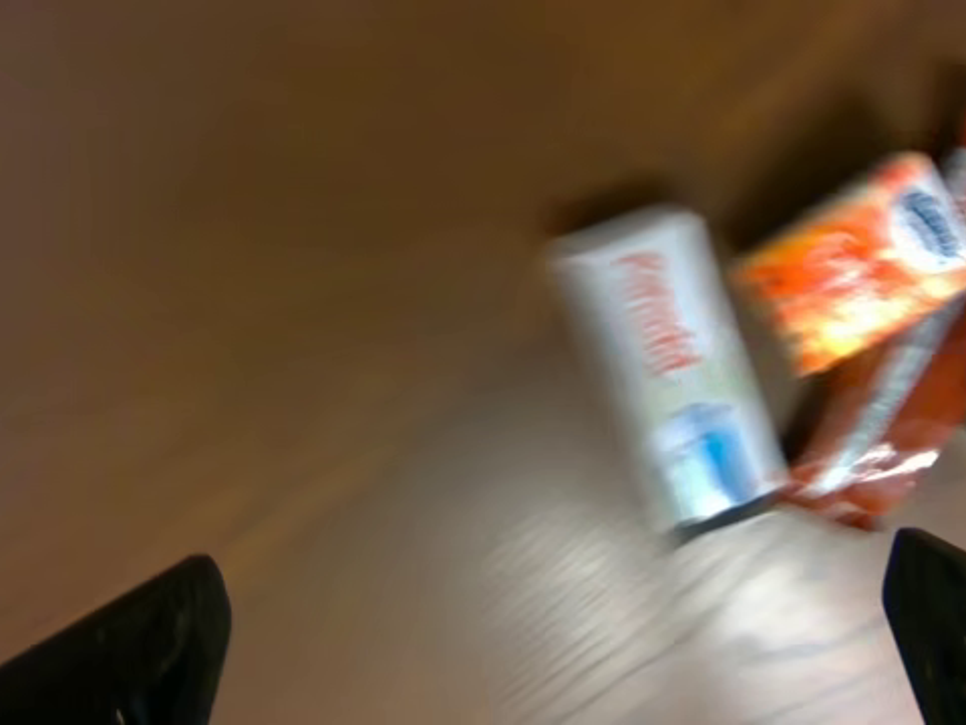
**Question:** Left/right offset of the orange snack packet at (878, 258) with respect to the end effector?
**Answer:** right 0.111 m

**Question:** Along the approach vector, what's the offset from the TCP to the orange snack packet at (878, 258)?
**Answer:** ~0.138 m

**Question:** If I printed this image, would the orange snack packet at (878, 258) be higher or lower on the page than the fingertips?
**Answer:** higher

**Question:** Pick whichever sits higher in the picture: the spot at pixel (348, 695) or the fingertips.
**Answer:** the fingertips

